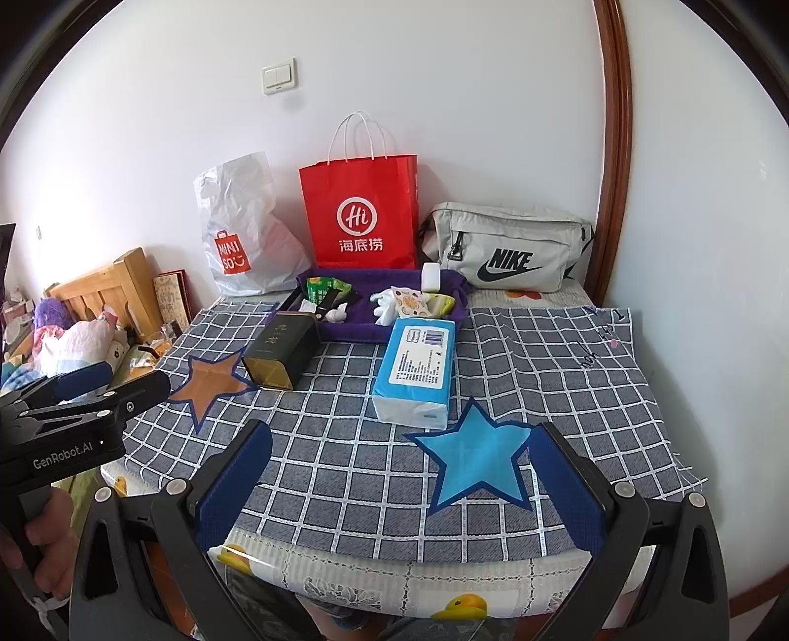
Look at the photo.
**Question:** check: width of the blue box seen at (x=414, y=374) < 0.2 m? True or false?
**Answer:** True.

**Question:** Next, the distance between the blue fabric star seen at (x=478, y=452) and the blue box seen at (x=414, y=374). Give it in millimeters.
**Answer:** ~121 mm.

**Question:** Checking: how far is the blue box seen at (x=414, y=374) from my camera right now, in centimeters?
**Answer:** ~36.6 cm.

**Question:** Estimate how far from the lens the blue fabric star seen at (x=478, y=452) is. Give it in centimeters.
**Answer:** ~33.0 cm.

